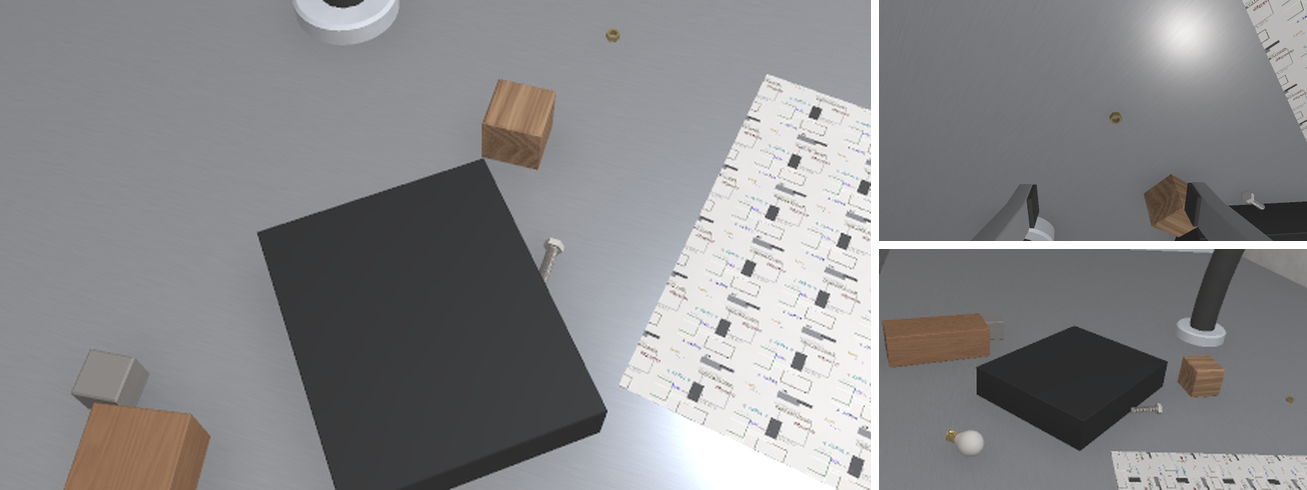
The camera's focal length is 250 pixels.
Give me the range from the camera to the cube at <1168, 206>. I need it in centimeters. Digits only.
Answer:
26.3
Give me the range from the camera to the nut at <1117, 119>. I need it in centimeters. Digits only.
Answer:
22.7
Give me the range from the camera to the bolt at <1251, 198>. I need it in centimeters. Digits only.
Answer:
30.1
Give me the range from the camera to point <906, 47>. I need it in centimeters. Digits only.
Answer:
17.8
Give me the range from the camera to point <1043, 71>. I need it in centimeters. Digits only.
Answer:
19.6
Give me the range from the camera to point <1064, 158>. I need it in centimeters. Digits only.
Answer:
25.8
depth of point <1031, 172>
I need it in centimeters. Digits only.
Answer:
26.9
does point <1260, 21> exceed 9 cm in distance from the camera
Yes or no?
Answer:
Yes.
